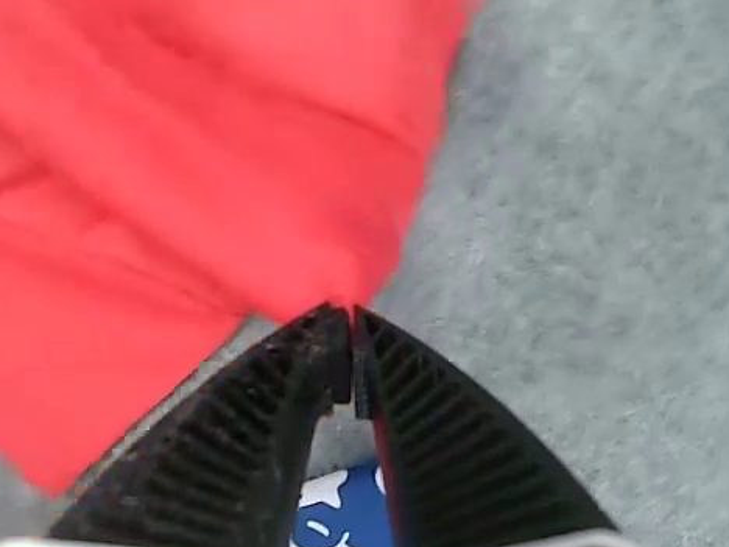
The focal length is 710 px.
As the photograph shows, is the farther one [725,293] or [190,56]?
[725,293]

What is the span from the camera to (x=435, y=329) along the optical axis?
28.8 centimetres

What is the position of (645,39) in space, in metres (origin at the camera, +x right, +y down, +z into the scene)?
(0.109, -0.091, 0.273)

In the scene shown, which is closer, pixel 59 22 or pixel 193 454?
pixel 193 454

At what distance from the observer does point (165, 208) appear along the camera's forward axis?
23.2cm

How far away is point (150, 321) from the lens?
0.25 m

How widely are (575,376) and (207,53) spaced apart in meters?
0.20

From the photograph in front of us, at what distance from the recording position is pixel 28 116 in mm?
220

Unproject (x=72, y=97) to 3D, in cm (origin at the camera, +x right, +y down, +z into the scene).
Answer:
(-9.3, -5.6, 22.3)

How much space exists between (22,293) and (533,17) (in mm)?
207

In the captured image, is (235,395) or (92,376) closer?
(235,395)

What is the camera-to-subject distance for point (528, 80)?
266 millimetres

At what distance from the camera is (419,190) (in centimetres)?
26.3

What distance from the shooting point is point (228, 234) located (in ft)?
0.77

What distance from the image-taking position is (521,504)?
0.09m

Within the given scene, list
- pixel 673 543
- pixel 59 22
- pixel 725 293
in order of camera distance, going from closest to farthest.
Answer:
pixel 59 22 → pixel 725 293 → pixel 673 543

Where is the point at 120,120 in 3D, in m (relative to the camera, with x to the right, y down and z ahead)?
(-0.079, -0.049, 0.227)

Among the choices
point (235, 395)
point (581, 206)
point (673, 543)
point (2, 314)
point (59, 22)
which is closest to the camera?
point (235, 395)

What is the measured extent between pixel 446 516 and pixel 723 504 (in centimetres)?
33.0

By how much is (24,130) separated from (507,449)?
19.0cm

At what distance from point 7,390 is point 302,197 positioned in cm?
12.5

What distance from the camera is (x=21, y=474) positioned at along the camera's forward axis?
0.27 m
